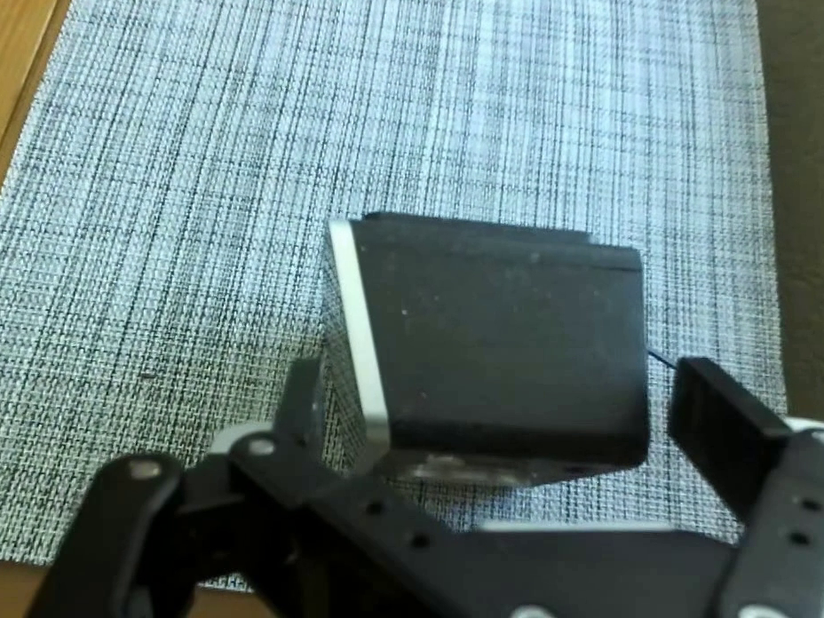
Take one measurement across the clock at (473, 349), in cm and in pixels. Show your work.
Real size ~ 7.6 cm
Endpoints: (349, 351), (645, 347)
Apparent size = sqrt((645 - 349)**2 + (351 - 347)**2) = 296 px
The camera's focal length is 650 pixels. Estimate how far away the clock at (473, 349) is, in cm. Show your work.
Distance from the camera = focal length * real size / apparent size = 650 * 7.6 / 296 = 16.7 cm
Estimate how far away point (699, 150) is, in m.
0.301
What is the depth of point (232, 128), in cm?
28.0
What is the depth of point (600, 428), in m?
0.157
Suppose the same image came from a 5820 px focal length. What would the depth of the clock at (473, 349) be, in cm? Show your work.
Distance from the camera = focal length * real size / apparent size = 5820 * 7.6 / 296 = 149.4 cm
